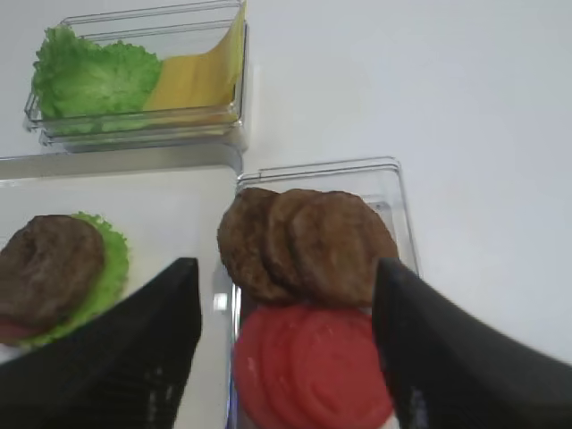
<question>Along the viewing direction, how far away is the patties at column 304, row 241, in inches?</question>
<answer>12.2</answer>
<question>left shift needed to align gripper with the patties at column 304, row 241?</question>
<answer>No</answer>
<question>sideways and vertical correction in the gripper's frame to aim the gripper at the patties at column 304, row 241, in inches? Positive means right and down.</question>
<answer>0.5, 2.9</answer>
